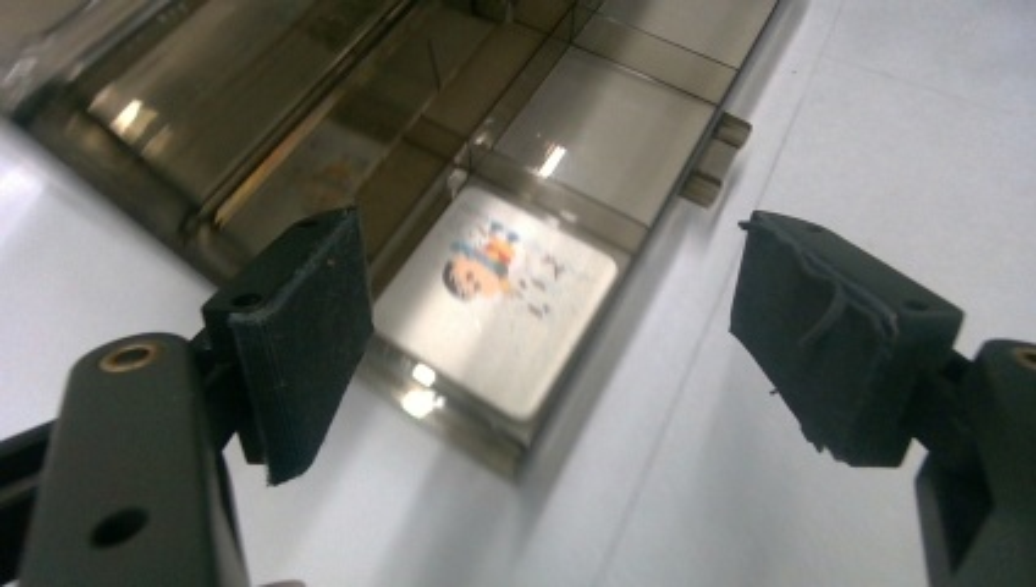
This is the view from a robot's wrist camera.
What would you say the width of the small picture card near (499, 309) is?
6.0 cm

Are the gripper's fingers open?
Yes, the fingers are spread apart with a gap between them.

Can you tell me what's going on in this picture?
Two dark gripper fingers are spread open above a smoky see-through container with compartments, one of which holds a white piece with a cartoon figure on it, all on a white surface.

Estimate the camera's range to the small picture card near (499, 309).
16.7 cm

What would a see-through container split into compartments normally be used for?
It is normally used for storing small items and keeping them sorted.

